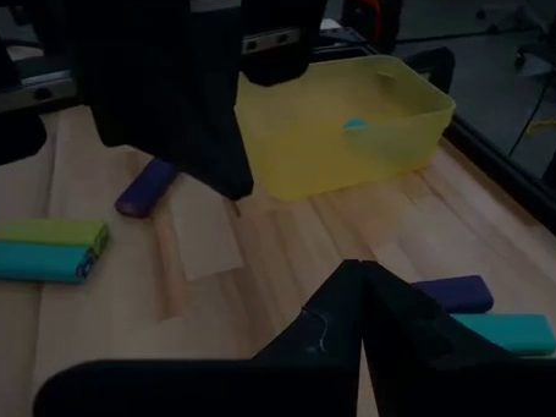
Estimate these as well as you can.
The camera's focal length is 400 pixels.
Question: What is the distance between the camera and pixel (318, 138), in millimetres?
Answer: 312 mm.

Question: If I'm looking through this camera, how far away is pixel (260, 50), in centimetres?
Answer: About 23.7 cm.

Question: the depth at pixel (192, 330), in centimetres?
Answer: Maybe 25.9 cm.

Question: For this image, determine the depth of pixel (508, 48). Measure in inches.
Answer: 107.7 in or so.

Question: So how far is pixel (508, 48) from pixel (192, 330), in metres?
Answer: 3.279 m

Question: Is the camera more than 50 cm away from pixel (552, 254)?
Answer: no

